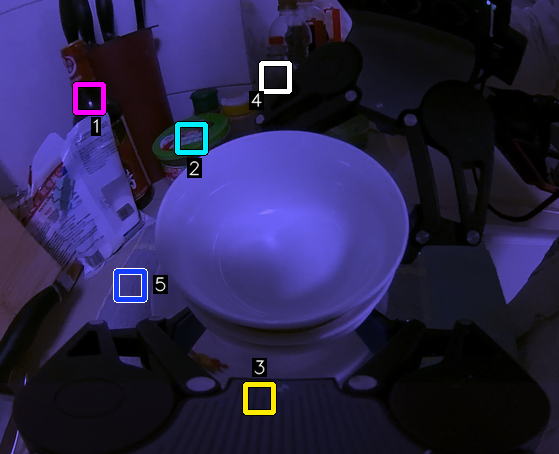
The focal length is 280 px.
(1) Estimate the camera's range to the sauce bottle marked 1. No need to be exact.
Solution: ~0.23 meters.
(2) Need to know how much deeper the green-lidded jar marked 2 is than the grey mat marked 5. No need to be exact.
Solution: ~0.05 meters.
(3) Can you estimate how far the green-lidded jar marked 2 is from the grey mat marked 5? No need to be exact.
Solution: ~0.18 meters.
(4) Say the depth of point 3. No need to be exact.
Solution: ~0.05 meters.
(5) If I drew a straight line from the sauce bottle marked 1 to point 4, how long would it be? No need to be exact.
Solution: ~0.24 meters.
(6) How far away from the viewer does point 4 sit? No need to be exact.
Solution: ~0.33 meters.
